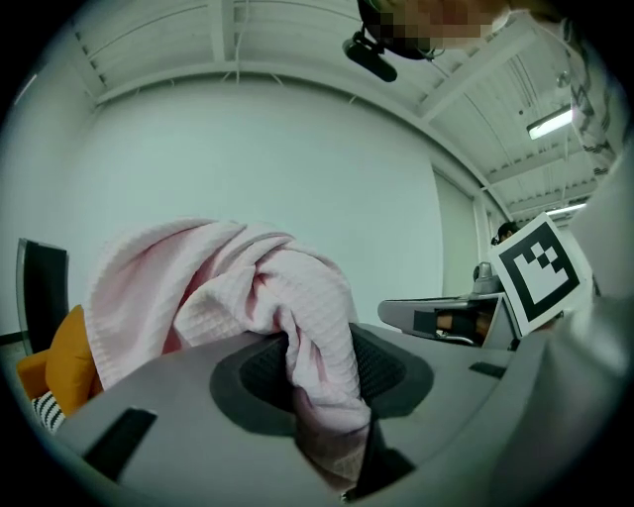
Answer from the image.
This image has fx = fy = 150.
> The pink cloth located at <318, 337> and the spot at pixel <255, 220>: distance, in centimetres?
75.7 cm
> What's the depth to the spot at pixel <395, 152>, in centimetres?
108.5 cm
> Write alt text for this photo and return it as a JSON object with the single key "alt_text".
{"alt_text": "Fisheye view from a gripper camera of a bunched pink waffle-textured cloth in a white room, with an orange cushion on the left and a black-and-white square marker on the right."}
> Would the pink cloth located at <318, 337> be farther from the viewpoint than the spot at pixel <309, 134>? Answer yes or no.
no
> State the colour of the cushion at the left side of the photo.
The cushion is mustard orange.
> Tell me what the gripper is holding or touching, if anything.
The gripper is holding a pink waffle-textured cloth.
